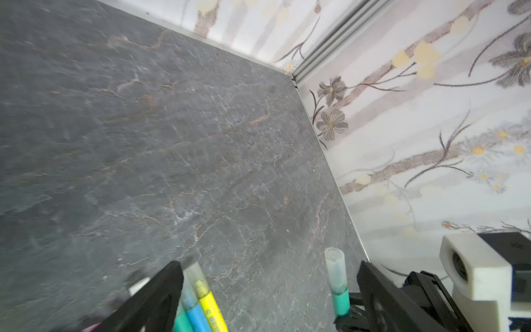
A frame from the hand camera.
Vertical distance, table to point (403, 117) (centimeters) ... 22
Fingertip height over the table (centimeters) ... 17
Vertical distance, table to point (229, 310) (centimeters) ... 0
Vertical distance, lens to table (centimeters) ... 25
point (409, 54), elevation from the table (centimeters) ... 29
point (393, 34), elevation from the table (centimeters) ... 28
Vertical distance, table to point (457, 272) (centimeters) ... 23
